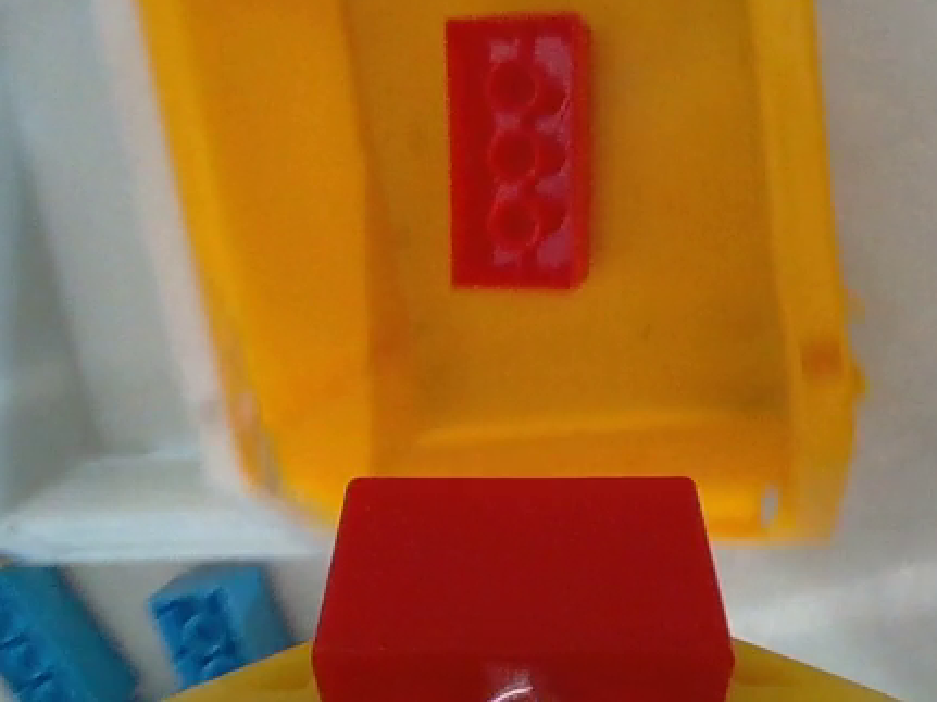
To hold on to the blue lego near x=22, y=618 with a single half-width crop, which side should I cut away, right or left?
right

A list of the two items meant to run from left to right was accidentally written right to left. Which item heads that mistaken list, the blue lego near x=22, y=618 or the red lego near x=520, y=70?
the red lego

